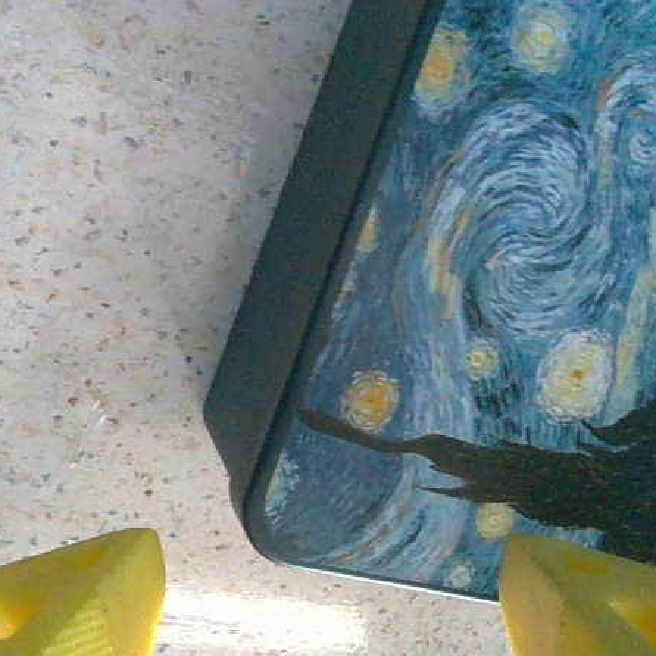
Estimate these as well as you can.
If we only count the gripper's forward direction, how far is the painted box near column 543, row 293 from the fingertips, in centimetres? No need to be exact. 6 centimetres
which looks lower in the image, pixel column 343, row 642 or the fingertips pixel column 343, row 642
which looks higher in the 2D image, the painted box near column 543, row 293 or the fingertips the painted box near column 543, row 293
